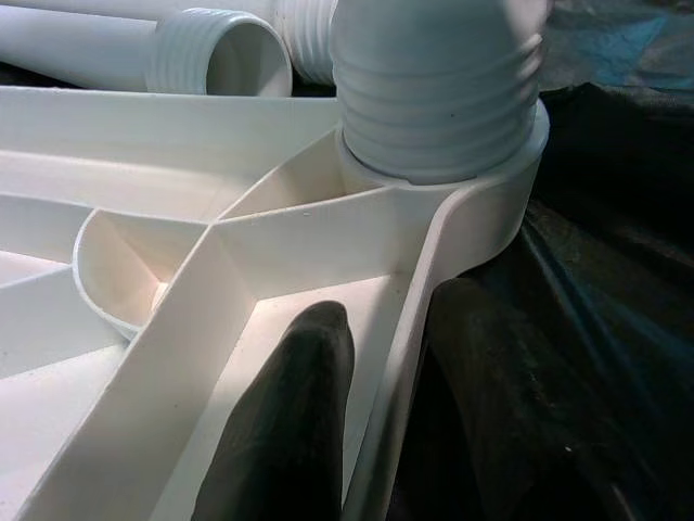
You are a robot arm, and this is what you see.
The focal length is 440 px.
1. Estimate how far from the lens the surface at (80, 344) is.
14.0 centimetres
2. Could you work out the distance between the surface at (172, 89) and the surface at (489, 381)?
17.5 centimetres
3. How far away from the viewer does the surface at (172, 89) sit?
18.2 centimetres
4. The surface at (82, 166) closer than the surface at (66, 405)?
no
